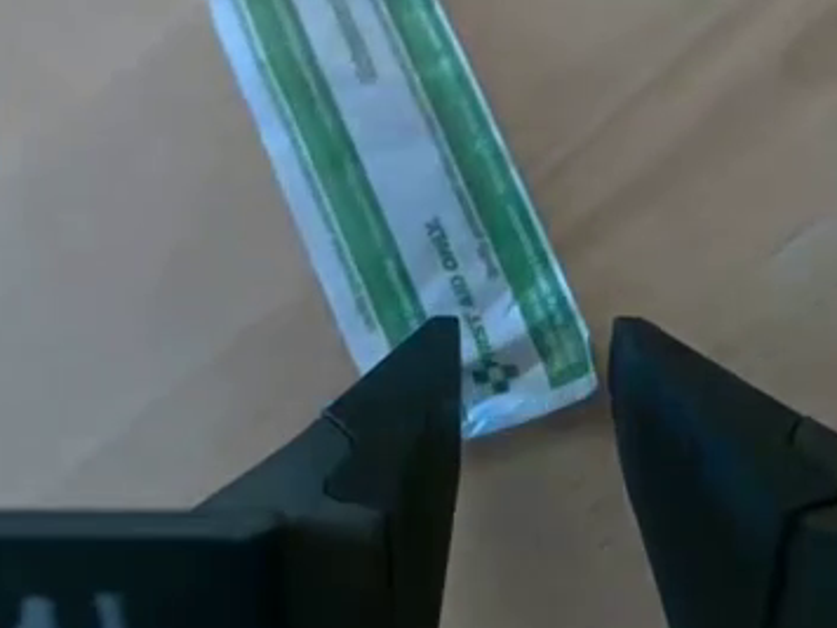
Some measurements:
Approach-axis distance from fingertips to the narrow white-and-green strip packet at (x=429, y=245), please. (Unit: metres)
0.011 m
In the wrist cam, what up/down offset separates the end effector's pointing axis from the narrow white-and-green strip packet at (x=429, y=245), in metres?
up: 0.014 m
